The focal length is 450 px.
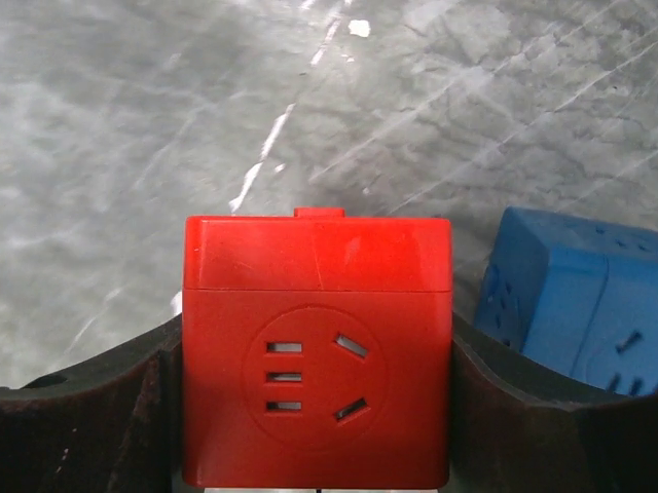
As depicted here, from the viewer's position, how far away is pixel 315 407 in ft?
0.31

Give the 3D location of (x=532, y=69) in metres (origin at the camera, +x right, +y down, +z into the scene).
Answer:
(0.073, -0.064, 0.156)

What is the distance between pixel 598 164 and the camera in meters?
0.16

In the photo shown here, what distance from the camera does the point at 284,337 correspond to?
0.09m

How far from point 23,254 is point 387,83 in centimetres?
18.8

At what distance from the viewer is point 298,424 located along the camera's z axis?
9.4 cm

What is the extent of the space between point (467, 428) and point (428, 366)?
1.4 cm

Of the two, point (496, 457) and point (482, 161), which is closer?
point (496, 457)

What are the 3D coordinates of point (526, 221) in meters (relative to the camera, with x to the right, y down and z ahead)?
(0.066, -0.008, 0.146)

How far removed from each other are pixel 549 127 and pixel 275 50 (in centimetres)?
10.7

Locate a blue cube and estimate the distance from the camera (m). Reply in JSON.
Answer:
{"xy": [618, 298], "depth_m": 0.118}

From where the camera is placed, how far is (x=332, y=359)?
0.09m

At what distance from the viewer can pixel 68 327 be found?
0.23 meters

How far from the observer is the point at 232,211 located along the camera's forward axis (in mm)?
192

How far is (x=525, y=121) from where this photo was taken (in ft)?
0.53

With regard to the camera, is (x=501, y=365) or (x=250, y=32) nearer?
(x=501, y=365)

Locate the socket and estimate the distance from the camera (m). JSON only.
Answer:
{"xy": [315, 257], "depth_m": 0.093}

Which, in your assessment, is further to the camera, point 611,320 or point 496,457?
point 611,320
